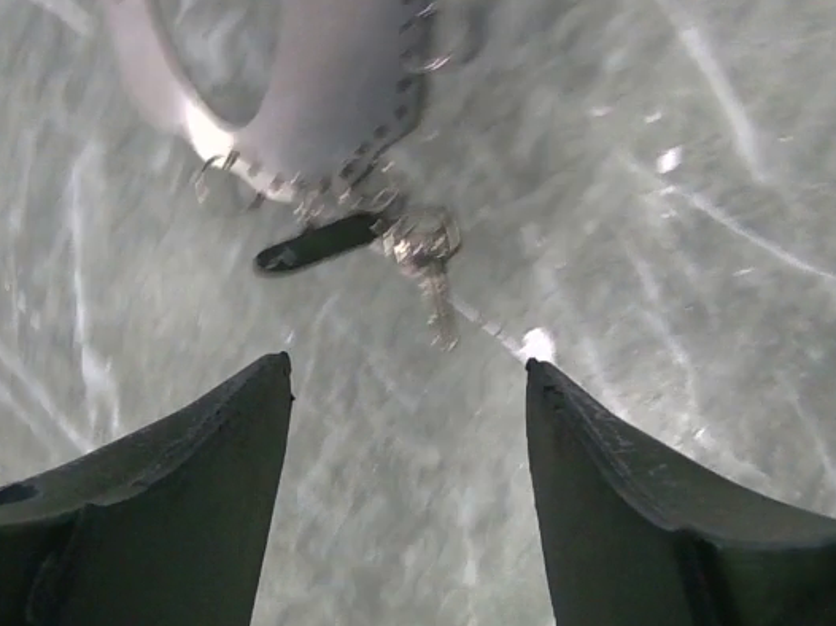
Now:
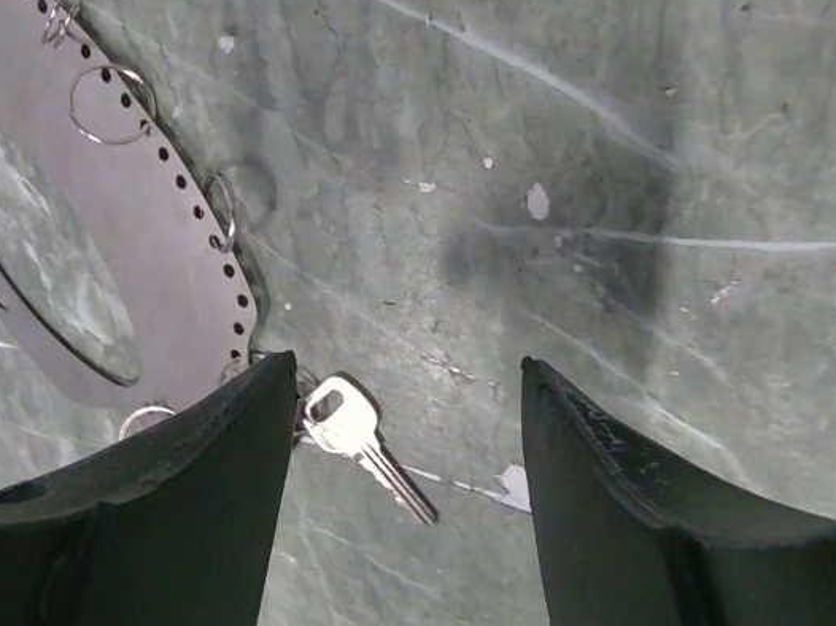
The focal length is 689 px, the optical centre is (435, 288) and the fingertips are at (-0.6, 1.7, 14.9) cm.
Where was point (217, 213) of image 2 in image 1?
[424, 38]
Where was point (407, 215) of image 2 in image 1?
[572, 123]
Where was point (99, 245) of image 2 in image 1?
[280, 0]
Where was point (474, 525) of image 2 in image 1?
[480, 363]
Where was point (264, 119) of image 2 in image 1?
out of view
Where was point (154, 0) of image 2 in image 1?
out of view
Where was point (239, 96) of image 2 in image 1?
out of view
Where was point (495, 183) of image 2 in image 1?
[646, 134]
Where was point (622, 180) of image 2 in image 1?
[725, 176]
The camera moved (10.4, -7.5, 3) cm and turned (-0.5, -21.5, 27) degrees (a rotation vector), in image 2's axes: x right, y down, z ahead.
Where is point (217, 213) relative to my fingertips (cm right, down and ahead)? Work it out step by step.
Same point in image 1: (424, 38)
Lens distortion: small
Without the rotation = (424, 38) rotated by (0.5, 21.5, -27) degrees = (561, -5)
Parallax in x = 561 − 217 = 344 px
Pixels from centre = 561 − 435 = 126 px
Depth = (focal length × move right − pixels from centre × move ahead) / parallax = (689 × 10.4 − 126 × 3) / 344 = (7165.6 − 378) / 344 = 6787.6 / 344 = 19.7 cm
Right of the camera = (x − centre x) × depth / focal length = (217 − 435) × 19.7 / 689 = -6.2 cm
Down from the camera = (y − centre y) × depth / focal length = (213 − 288) × 19.7 / 689 = -2.1 cm
From the fingertips = (right, down, depth) − fingertips = (-6.2, -2.1, 19.7) − (-0.6, 1.7, 14.9) = (-5.6, -3.8, 4.8) cm
Is that point where the fingertips would close? no
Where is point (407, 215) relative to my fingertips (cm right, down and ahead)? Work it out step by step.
Same point in image 1: (572, 123)
Lens distortion: small
Without the rotation = (572, 123) rotated by (0.5, 21.5, -27) degrees = (755, -22)
Parallax in x = 755 − 407 = 348 px
Pixels from centre = 755 − 435 = 320 px
Depth = (focal length × move right − pixels from centre × move ahead) / parallax = (689 × 10.4 − 320 × 3) / 348 = (7165.6 − 960) / 348 = 6205.6 / 348 = 17.8 cm
Right of the camera = (x − centre x) × depth / focal length = (407 − 435) × 17.8 / 689 = -0.7 cm
Down from the camera = (y − centre y) × depth / focal length = (215 − 288) × 17.8 / 689 = -1.9 cm
From the fingertips = (right, down, depth) − fingertips = (-0.7, -1.9, 17.8) − (-0.6, 1.7, 14.9) = (-0.1, -3.6, 2.9) cm
Is that point where the fingertips would close? no
